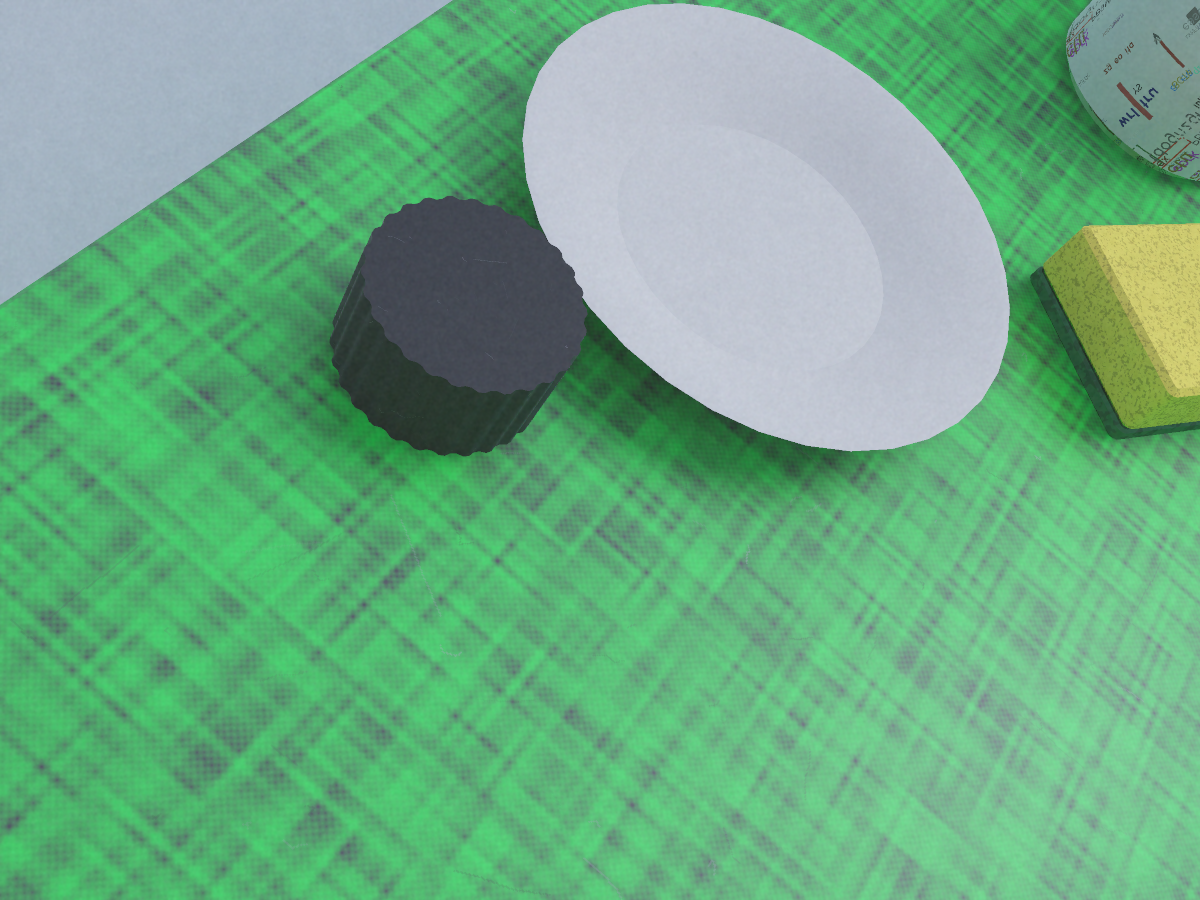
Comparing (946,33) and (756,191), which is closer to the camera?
(756,191)

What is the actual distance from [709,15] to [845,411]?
0.469 feet

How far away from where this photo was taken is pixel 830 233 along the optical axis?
0.45 metres

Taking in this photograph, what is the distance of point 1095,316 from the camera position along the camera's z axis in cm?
46.0

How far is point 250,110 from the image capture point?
1228 millimetres

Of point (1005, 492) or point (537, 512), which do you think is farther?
point (1005, 492)

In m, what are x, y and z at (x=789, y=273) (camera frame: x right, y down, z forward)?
(0.058, -0.054, 0.433)

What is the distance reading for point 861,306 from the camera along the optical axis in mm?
438

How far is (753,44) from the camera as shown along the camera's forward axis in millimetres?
459

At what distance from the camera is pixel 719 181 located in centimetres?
44.0

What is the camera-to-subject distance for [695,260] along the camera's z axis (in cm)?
41.9

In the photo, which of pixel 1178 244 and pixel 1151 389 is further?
pixel 1178 244

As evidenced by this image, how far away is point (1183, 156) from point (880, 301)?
17.3 centimetres

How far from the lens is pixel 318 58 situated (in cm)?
128.9

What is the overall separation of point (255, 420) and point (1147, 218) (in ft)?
1.16

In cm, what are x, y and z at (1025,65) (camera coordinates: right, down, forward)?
(16.5, -14.9, 54.8)

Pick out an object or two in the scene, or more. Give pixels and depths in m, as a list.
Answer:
- cap (456,325): 0.338 m
